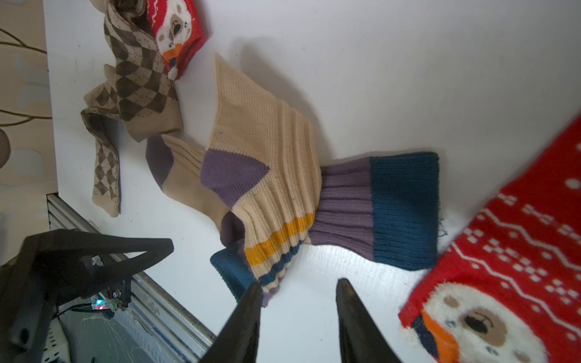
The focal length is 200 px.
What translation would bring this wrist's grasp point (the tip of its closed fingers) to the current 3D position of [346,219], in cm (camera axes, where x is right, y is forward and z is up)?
(4.2, 6.3, 2.2)

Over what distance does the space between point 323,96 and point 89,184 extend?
0.50m

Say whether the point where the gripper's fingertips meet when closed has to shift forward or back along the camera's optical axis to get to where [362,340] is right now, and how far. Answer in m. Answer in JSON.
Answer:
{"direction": "back", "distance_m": 0.032}

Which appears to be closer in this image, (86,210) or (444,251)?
(444,251)

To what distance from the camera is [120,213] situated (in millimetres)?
356

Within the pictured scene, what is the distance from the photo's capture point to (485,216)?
120mm

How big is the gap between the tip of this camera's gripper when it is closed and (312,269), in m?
0.10

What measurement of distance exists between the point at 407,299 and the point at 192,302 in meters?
0.27

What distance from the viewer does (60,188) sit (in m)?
0.50

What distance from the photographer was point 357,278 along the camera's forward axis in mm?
167

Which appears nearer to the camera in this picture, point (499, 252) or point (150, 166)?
point (499, 252)

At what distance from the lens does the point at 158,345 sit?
1.091 feet

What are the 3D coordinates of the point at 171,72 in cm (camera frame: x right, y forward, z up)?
(-13.3, 22.5, 11.1)

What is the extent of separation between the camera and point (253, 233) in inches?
5.79

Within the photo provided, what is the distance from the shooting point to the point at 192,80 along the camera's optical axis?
8.76 inches

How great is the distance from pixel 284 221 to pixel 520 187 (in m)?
0.14

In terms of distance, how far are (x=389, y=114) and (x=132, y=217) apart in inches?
15.51

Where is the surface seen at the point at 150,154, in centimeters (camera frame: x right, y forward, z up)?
(-18.0, 26.1, 3.0)

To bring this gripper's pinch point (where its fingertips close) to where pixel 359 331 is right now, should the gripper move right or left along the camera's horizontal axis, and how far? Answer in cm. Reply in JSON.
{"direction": "right", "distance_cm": 2.2}

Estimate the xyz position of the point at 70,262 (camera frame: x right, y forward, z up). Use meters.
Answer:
(-0.183, 0.169, -0.064)

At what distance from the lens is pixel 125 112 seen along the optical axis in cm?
24.8

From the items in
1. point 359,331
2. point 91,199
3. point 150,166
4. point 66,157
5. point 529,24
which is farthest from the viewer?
point 66,157

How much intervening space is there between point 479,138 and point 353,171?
0.07 m

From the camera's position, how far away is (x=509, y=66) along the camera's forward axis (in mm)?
112

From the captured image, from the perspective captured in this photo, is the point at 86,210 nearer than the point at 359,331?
No

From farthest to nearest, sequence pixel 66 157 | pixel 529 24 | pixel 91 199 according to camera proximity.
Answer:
pixel 66 157
pixel 91 199
pixel 529 24

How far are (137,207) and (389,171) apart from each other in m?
0.36
